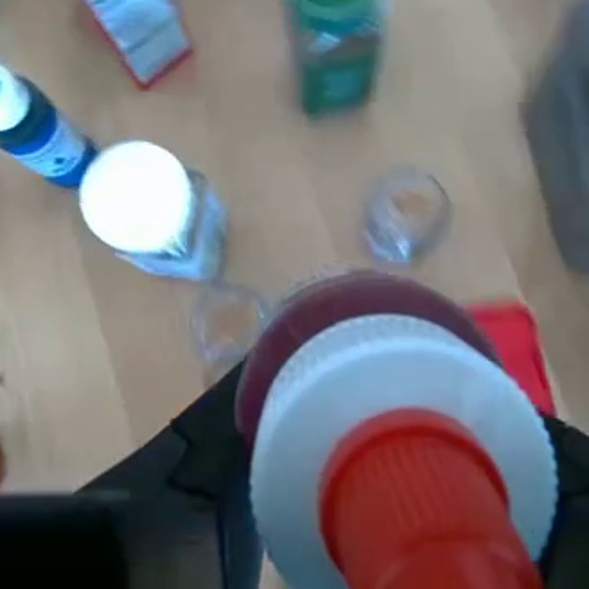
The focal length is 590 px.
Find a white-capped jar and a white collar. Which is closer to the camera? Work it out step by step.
White-capped jar: pixel (144, 202), depth ≈ 23.3 cm
White collar: pixel (320, 406), depth ≈ 5.3 cm
Compare the depths: 5.3 < 23.3
Answer: white collar
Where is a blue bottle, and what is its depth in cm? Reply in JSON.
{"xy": [22, 119], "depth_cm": 26.8}
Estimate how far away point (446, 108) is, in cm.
34.8
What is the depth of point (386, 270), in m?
0.337
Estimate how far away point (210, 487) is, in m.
0.060
